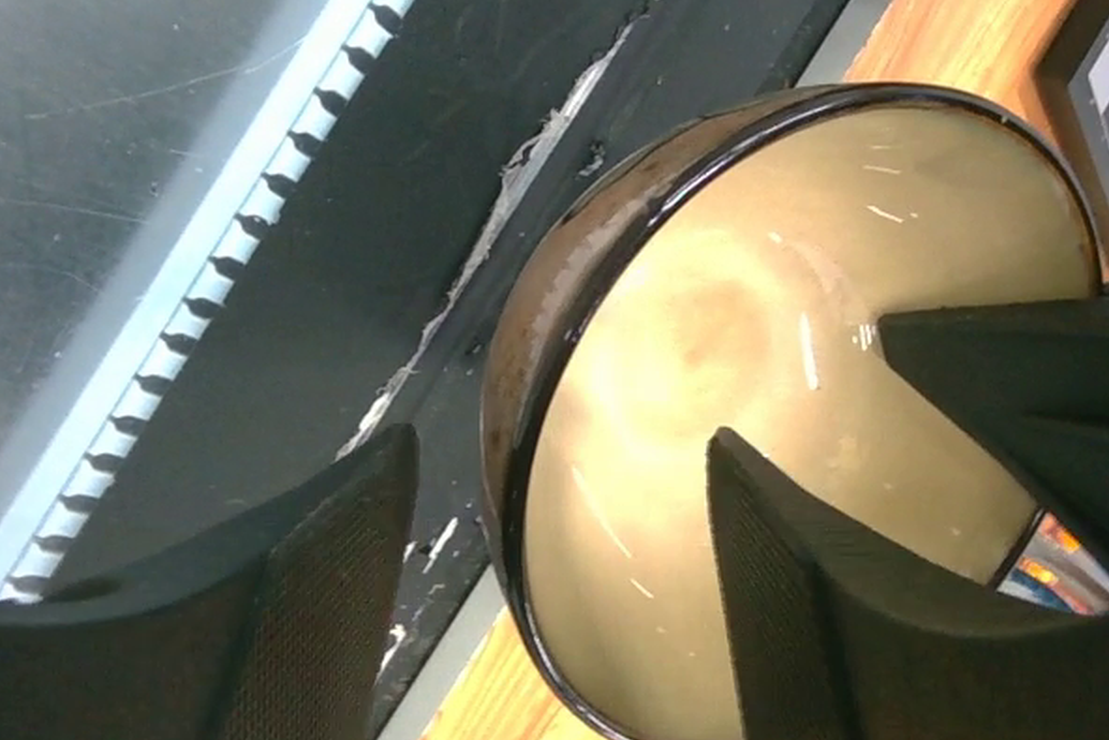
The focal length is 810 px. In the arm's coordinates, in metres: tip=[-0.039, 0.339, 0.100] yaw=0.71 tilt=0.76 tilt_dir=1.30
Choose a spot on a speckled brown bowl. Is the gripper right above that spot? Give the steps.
Speckled brown bowl: pixel (647, 190)
Where the gripper would land: (376, 301)
Gap right in the picture ≈ 0.005 m
Gap up in the picture ≈ 0.051 m
Picture right, in the arm's axes = (cos(yaw), sin(yaw)) = (cos(0.71), sin(0.71)) = (0.758, 0.652)
Picture up, in the arm's axes = (-sin(yaw), cos(yaw)) = (-0.652, 0.758)
Move = gap right · picture right + gap up · picture up = 0.005 · (0.758, 0.652) + 0.051 · (-0.652, 0.758) = (-0.029, 0.042) m
New position = tip + move = (-0.039, 0.339) + (-0.029, 0.042) = (-0.068, 0.381) m
Distance to move = √((-0.029)² + 0.042²) = 0.051 m
Lined up (within 0.02 m)? 0.051 ≥ 0.02, so no
